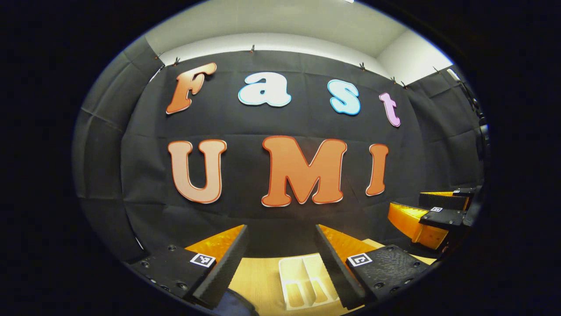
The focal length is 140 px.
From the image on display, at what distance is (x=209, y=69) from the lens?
0.553 metres

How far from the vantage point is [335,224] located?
604 mm

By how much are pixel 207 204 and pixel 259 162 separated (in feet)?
1.059

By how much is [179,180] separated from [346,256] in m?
0.689

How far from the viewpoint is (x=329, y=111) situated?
617 mm

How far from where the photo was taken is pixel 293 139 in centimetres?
58.0

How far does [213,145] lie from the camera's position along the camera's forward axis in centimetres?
54.2

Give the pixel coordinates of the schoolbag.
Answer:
[234,305]

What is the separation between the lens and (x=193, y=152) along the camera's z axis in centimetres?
53.4

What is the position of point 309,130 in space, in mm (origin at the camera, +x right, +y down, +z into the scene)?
(130, -153, 597)

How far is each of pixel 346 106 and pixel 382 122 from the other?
0.298 meters

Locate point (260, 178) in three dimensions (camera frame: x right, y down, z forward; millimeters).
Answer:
(-76, 82, 562)

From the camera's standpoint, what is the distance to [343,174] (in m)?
0.613

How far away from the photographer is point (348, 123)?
2.043 ft

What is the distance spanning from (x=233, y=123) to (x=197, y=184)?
0.344 metres
